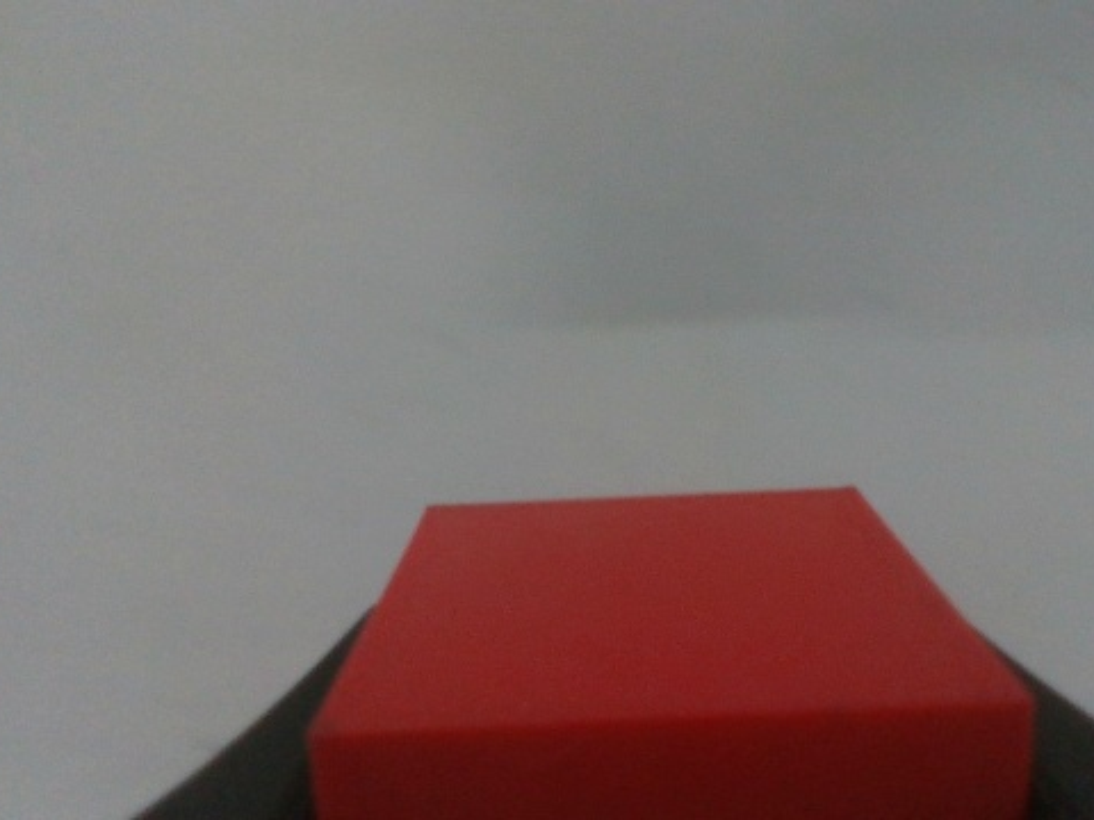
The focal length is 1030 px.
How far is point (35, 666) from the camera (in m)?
0.193
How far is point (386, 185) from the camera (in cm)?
18.7
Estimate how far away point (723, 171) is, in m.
0.190
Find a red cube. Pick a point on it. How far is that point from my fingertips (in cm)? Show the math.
Where the fingertips would meet: pixel (665, 663), depth ~ 11.9 cm
Red cube: pixel (691, 657), depth ~ 10.0 cm
Ahead = object depth - fingertip depth = 10.0 - 11.9 = -1.9 cm
Right of the fingertips ~ 0.2 cm
Down from the fingertips ~ -0.5 cm
Straight-line distance = sqrt(ahead**2 + right**2 + down**2) = sqrt((-1.9)**2 + 0.2**2 + (-0.5)**2) = 2.0 cm
